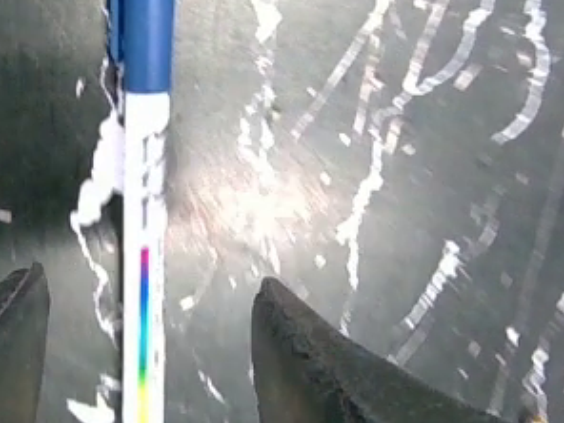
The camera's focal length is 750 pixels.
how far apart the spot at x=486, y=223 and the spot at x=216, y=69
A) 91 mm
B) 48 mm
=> A
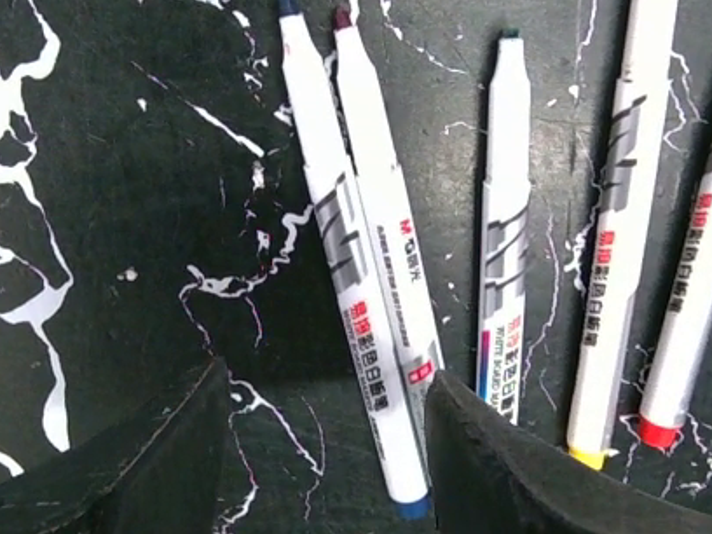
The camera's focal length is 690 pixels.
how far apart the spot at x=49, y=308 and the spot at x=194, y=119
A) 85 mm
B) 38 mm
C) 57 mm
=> C
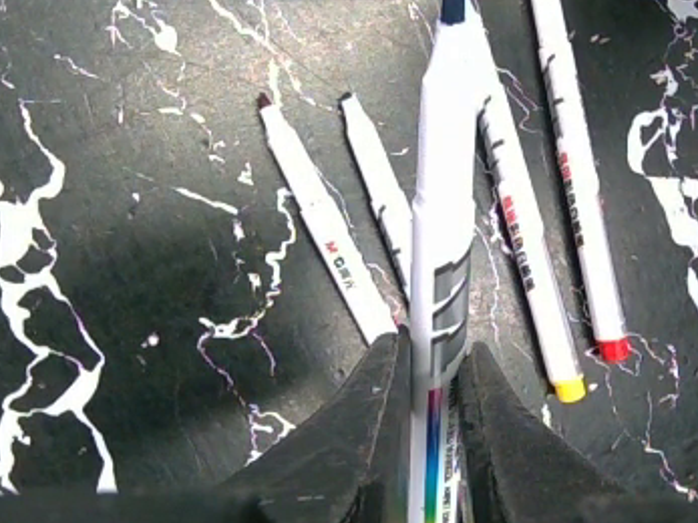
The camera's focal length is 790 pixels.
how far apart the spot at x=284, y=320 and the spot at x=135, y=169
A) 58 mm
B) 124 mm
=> A
